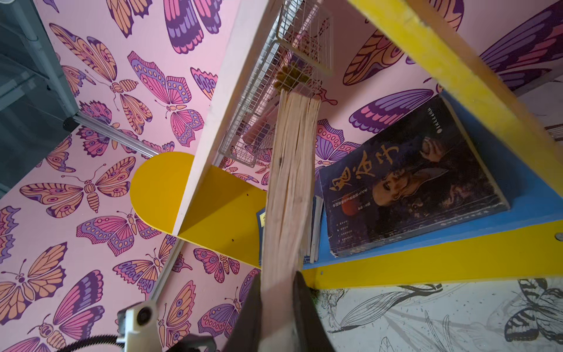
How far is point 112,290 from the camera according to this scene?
0.662 m

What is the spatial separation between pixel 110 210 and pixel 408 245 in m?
0.931

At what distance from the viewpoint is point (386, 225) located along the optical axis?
0.249 metres

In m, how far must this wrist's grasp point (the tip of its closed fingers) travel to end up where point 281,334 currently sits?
0.031

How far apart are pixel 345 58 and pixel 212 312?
89.1cm

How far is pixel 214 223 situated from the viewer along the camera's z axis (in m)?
0.498

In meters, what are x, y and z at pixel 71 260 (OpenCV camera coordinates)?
(-0.669, 0.273, 0.647)

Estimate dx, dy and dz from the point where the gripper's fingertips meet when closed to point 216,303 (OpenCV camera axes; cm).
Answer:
(-23.2, 43.3, 68.2)

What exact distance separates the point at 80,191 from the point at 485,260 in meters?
1.104

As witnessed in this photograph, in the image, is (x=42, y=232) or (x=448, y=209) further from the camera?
(x=42, y=232)

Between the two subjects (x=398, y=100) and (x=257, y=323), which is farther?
(x=398, y=100)

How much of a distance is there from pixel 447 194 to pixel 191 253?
33.22 inches

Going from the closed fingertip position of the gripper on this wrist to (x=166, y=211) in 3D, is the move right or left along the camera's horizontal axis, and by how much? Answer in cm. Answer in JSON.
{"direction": "left", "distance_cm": 25.1}

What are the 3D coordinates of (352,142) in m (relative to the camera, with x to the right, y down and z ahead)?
(0.215, -0.075, 0.557)

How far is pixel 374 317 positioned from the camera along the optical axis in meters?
0.385

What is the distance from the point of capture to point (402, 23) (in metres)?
0.088

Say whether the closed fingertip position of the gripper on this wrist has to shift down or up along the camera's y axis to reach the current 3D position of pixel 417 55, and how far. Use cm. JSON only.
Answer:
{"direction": "up", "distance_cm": 10.3}

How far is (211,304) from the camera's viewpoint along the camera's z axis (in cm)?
76.7

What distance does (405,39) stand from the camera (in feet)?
0.305

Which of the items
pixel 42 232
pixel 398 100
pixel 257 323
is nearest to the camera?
pixel 257 323

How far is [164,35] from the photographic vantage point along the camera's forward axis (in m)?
0.465

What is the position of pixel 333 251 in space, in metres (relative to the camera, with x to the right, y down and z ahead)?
(0.090, 0.118, 0.311)

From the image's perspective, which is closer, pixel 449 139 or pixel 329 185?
pixel 449 139

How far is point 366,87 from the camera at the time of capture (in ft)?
1.412

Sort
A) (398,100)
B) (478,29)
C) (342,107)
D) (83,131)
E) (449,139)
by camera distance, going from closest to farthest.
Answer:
(449,139) → (478,29) → (398,100) → (342,107) → (83,131)

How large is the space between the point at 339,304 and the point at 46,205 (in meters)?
0.970

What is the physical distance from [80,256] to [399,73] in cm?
103.9
